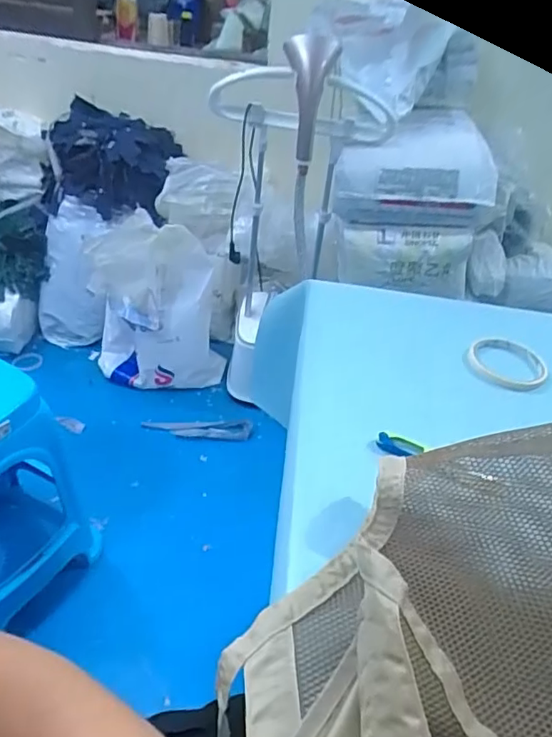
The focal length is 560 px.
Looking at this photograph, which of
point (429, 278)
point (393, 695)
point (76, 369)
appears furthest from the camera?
point (76, 369)

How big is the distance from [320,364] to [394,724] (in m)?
0.68

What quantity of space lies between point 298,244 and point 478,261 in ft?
1.68

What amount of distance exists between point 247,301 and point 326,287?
101.3 centimetres

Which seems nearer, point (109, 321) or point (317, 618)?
point (317, 618)

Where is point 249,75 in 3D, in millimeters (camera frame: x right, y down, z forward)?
(-60, -678, 1288)

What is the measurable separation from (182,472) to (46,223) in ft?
3.18

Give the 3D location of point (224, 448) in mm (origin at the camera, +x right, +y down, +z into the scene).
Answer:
(-147, 226, 1578)

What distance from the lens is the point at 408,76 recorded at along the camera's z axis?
136.1 centimetres

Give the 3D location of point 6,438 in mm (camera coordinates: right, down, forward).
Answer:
(-445, 115, 919)

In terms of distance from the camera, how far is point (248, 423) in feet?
5.31

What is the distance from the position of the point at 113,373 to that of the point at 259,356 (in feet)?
1.70

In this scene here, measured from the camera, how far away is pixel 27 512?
132.3 cm

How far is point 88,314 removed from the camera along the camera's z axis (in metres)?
1.79

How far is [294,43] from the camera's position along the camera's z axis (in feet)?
3.89

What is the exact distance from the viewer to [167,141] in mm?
1899

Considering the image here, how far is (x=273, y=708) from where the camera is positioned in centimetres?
32.3

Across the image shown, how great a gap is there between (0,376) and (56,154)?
1.14m

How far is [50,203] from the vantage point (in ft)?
6.08

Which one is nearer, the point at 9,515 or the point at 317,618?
the point at 317,618

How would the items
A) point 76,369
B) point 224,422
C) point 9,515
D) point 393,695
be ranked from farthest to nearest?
point 76,369, point 224,422, point 9,515, point 393,695

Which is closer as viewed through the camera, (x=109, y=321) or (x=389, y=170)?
(x=389, y=170)

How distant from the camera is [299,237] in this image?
61.46 inches
